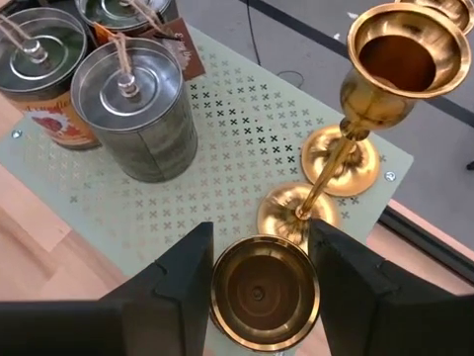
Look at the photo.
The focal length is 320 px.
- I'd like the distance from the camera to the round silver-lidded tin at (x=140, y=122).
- About 21 centimetres
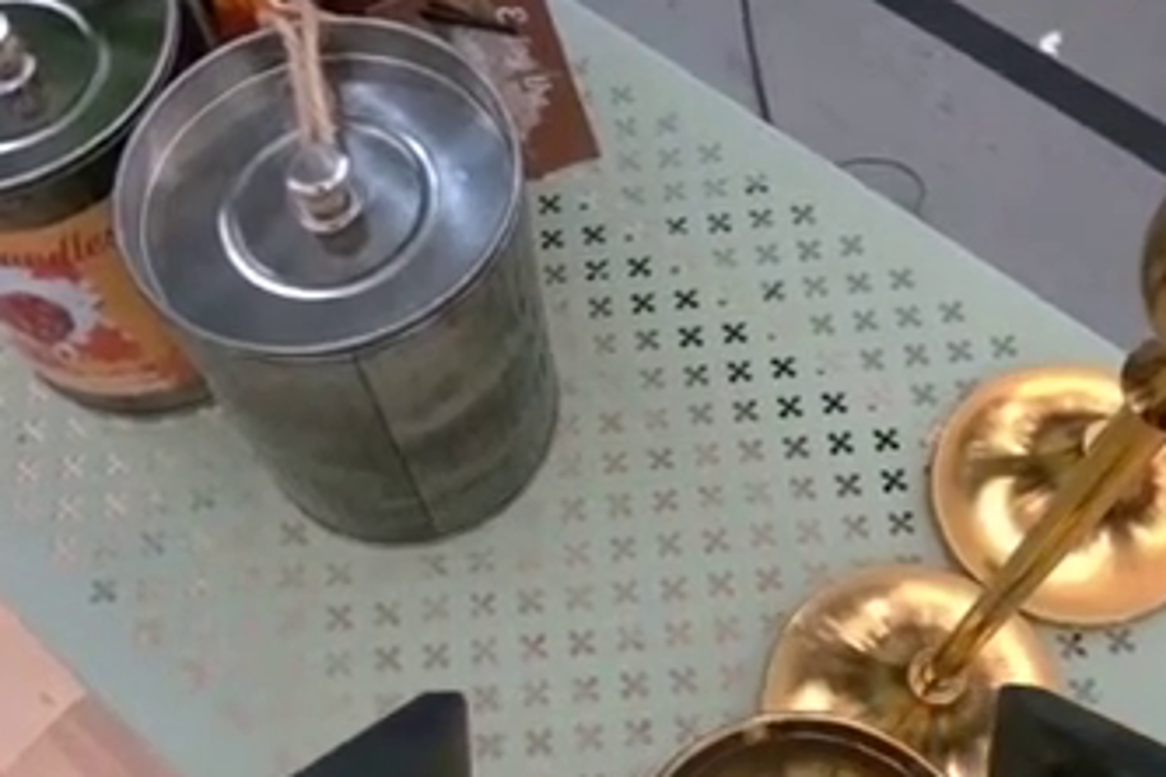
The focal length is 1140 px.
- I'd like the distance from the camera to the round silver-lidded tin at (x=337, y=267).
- About 21 centimetres
